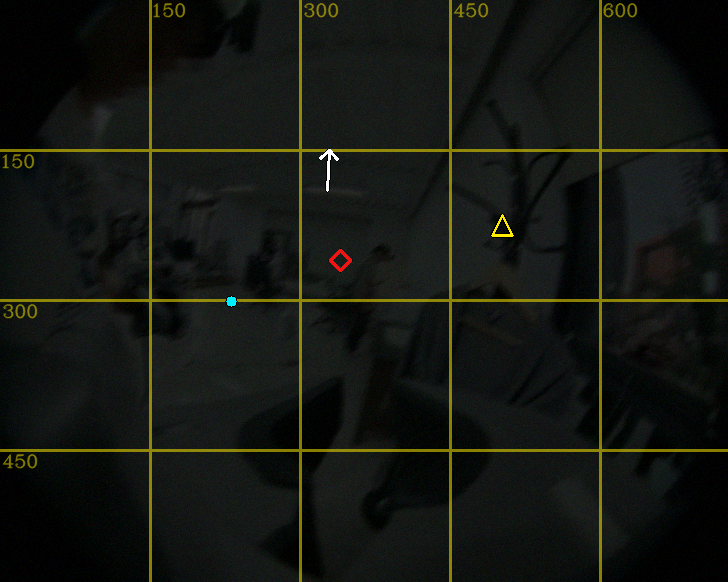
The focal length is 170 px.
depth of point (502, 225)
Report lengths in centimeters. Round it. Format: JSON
{"result_cm": 35}
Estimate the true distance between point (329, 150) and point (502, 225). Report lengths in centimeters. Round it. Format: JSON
{"result_cm": 307}
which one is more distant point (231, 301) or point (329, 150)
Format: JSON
{"result": "point (231, 301)"}
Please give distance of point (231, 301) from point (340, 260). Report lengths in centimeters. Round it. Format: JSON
{"result_cm": 279}
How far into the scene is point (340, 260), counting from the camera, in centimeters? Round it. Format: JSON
{"result_cm": 451}
